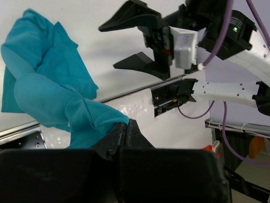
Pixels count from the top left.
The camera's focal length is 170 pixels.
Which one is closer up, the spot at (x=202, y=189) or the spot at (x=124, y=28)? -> The spot at (x=202, y=189).
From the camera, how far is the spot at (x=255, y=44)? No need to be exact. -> About 32 centimeters.
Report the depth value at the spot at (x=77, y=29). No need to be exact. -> About 49 centimeters.
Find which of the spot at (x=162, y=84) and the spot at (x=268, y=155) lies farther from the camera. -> The spot at (x=268, y=155).
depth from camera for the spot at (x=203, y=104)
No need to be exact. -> About 90 centimeters.
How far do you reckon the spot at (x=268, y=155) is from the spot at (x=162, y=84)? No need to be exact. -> About 331 centimeters.
